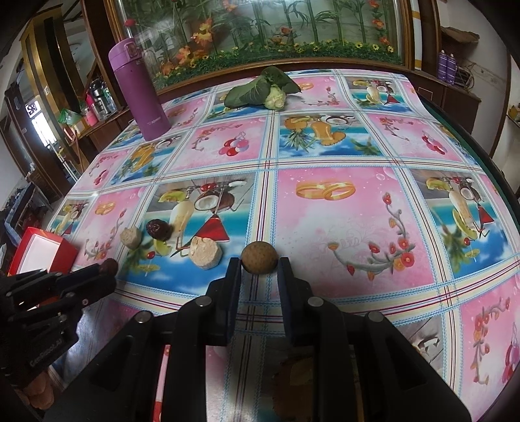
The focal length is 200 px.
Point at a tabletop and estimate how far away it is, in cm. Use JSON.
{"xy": [325, 211], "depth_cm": 15.7}
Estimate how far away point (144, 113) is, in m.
0.308
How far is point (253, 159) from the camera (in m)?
0.221
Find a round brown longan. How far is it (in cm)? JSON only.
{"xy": [259, 259], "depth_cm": 11.7}
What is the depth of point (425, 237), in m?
0.120
